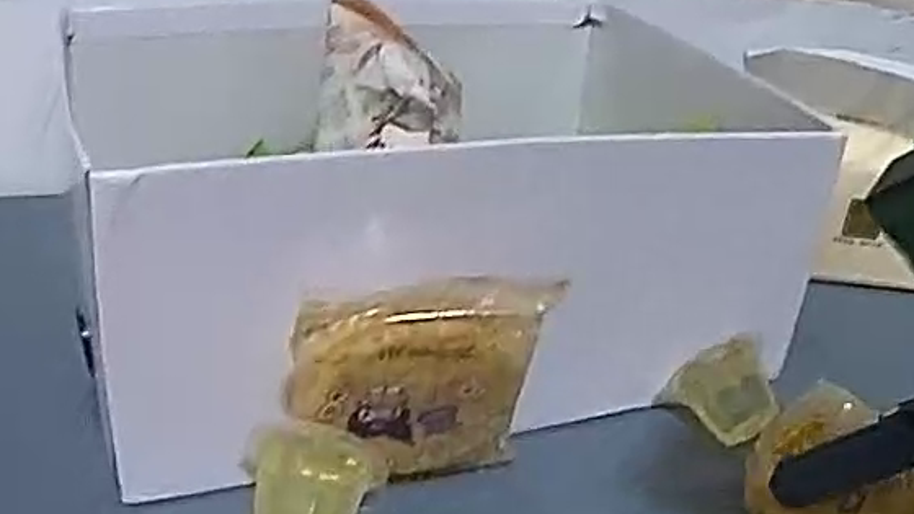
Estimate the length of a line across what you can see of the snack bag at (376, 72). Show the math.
True span ≈ 5.4 cm
Opposite edges: (326, 67), (457, 82)
Apparent span = √((457 − 326)² + (82 − 67)²) = 132 px
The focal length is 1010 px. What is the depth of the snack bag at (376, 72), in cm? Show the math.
Depth = focal length × true span / apparent span = 1010 × 5.4 / 132 = 41.3 cm
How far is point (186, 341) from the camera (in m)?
0.293
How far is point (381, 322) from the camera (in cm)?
29.9
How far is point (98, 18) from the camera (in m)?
0.407
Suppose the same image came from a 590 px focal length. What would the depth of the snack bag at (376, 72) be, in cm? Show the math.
Depth = focal length × true span / apparent span = 590 × 5.4 / 132 = 24.1 cm
